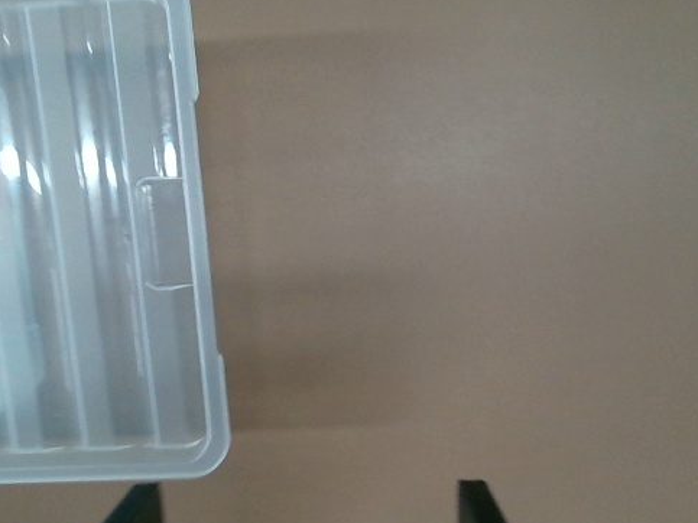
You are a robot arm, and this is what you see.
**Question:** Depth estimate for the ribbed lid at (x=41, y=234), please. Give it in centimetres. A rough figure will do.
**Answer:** 57

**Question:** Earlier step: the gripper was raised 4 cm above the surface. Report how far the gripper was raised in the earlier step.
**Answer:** The gripper was raised 4 cm.

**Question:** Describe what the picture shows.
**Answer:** A clear, ribbed plastic container or lid lies at the left on a plain brown surface, with two dark gripper tips at the bottom edge.

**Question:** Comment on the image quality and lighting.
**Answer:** The image is slightly soft and grainy, with bright reflections on the shiny plastic.

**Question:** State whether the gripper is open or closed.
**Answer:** It is open.

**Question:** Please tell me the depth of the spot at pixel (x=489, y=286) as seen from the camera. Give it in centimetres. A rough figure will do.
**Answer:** 60

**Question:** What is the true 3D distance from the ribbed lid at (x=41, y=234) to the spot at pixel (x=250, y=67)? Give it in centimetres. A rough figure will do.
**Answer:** 28

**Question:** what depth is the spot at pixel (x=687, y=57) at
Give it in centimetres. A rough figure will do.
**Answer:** 57

